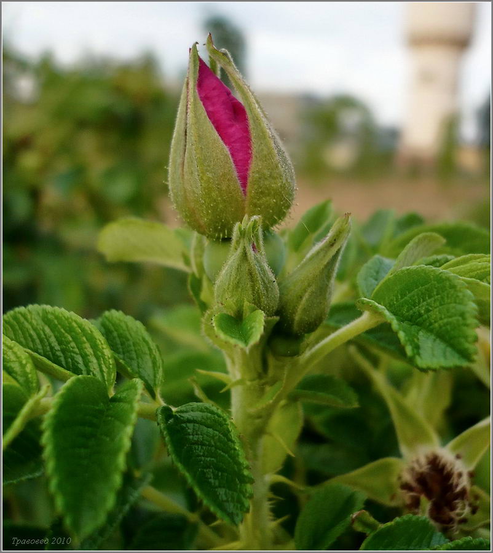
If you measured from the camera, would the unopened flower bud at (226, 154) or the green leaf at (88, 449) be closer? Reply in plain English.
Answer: Of the unopened flower bud at (226, 154) and the green leaf at (88, 449), the one in front from the camera's view is the green leaf.
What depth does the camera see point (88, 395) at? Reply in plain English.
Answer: From the viewpoint of this photo, point (88, 395) is 5.1 inches away.
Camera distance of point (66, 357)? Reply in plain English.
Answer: The photo places point (66, 357) at a depth of 5.5 inches.
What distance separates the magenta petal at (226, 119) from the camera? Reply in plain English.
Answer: The range from the camera to the magenta petal at (226, 119) is 5.8 inches.
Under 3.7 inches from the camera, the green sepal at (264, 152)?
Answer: no
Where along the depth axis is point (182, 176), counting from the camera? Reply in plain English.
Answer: Along the camera's viewing axis, point (182, 176) is 5.8 inches out.
